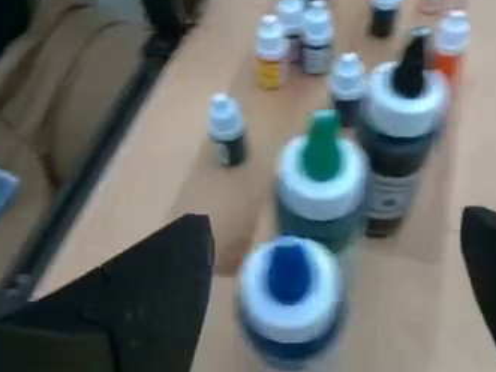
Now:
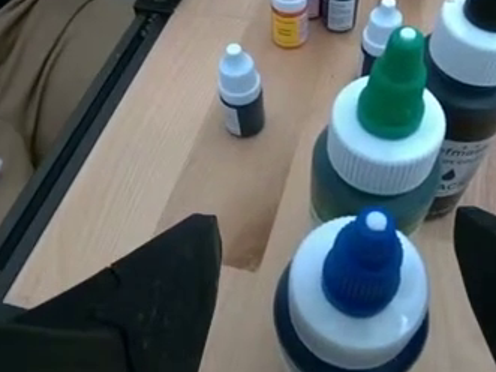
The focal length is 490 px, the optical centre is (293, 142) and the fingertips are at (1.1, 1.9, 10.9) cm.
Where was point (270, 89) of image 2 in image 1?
[254, 124]
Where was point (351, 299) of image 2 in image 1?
[280, 293]
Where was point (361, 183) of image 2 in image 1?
[303, 212]
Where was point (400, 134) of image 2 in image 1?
[328, 178]
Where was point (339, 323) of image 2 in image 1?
[275, 309]
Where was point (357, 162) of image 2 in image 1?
[298, 197]
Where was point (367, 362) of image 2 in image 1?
[299, 335]
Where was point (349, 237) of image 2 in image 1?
[274, 255]
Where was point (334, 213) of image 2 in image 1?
[287, 233]
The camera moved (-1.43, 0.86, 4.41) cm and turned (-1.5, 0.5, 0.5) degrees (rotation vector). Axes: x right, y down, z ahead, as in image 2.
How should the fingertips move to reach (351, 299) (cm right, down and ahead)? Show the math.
In image 1: (280, 293)
Lens distortion: small
Without the rotation = (280, 293) rotated by (1.5, -0.5, -0.5) degrees = (277, 279)
Shift in x = 277 - 351 = -74 px
Pixels from centre = 277 - 293 = -16 px
Depth = (focal length * move right - pixels from centre * move ahead) / shift = (490 * (-1.43) - (-16) * 4.41) / (-74) = (-700.7 - (-70.56)) / (-74) = -630.14 / (-74) = 8.5 cm
Right of the camera = (x - centre x) * depth / focal length = (351 - 293) * 8.5 / 490 = 1.0 cm
Down from the camera = (y - centre y) * depth / focal length = (299 - 142) * 8.5 / 490 = 2.7 cm
From the fingertips = (right, down, depth) - fingertips = (1.0, 2.7, 8.5) - (1.1, 1.9, 10.9) = (-0.1, 0.8, -2.4) cm
Would the fingertips close on that exact spot? maybe
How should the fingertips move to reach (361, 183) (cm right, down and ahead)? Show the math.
In image 1: (303, 212)
Lens distortion: small
Without the rotation = (303, 212) rotated by (1.5, -0.5, -0.5) degrees = (299, 199)
Shift in x = 299 - 361 = -62 px
Pixels from centre = 299 - 293 = 6 px
Depth = (focal length * move right - pixels from centre * move ahead) / shift = (490 * (-1.43) - 6 * 4.41) / (-62) = (-700.7 - 26.46) / (-62) = -727.16 / (-62) = 11.7 cm
Right of the camera = (x - centre x) * depth / focal length = (361 - 293) * 11.7 / 490 = 1.6 cm
Down from the camera = (y - centre y) * depth / focal length = (183 - 142) * 11.7 / 490 = 1.0 cm
From the fingertips = (right, down, depth) - fingertips = (1.6, 1.0, 11.7) - (1.1, 1.9, 10.9) = (0.5, -0.9, 0.8) cm
Would the fingertips close on that exact spot? maybe
